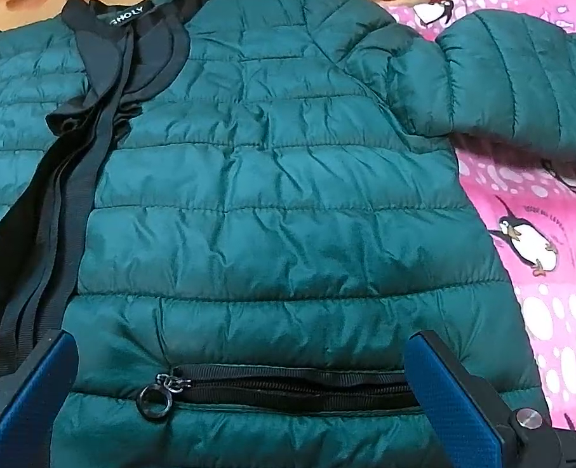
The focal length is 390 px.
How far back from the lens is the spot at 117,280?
Approx. 15.5 centimetres
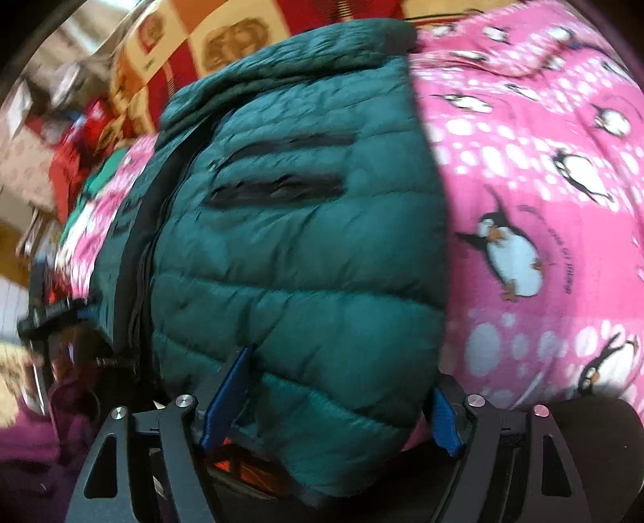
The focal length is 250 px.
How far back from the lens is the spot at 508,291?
Approx. 9.8 centimetres
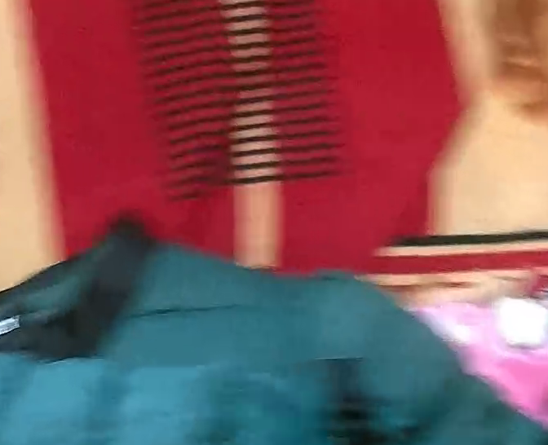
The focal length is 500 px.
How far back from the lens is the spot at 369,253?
Approx. 29.2 centimetres
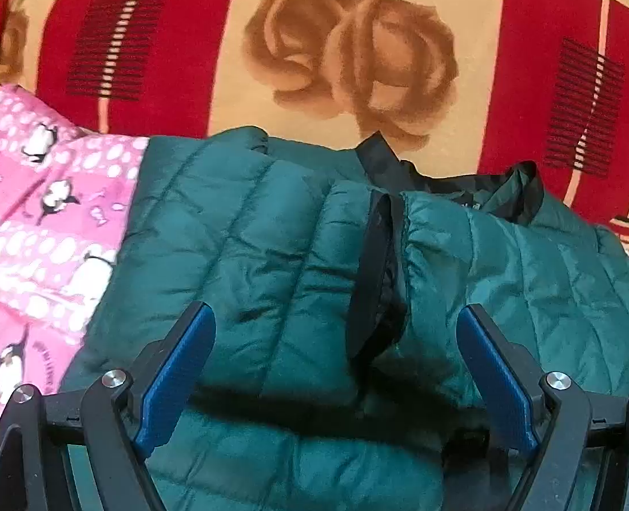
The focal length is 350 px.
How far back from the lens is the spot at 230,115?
Approx. 30.8 centimetres
